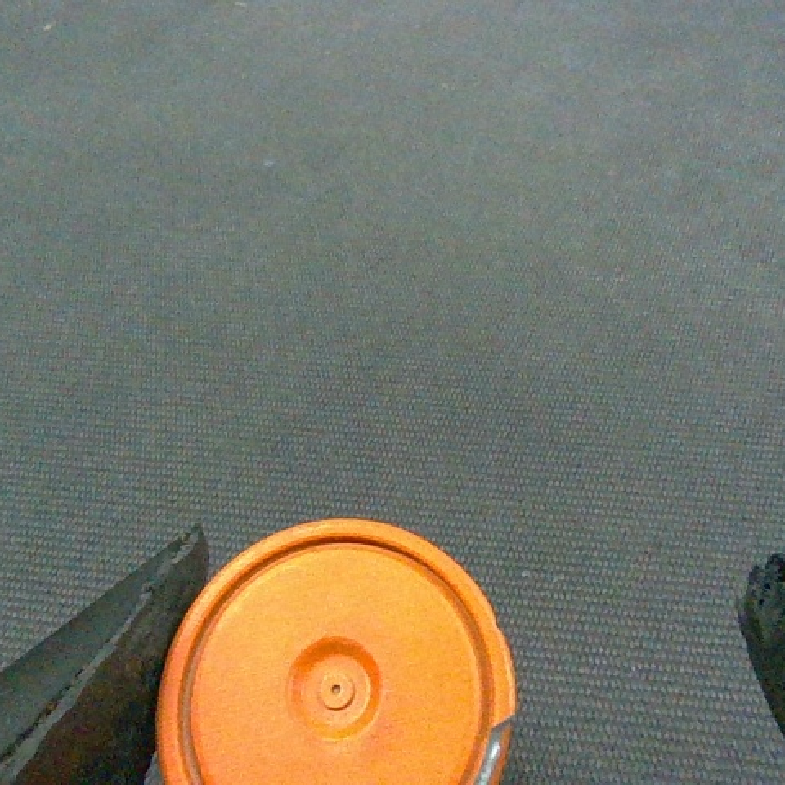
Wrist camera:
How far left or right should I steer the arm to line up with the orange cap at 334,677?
left 1.7 centimeters
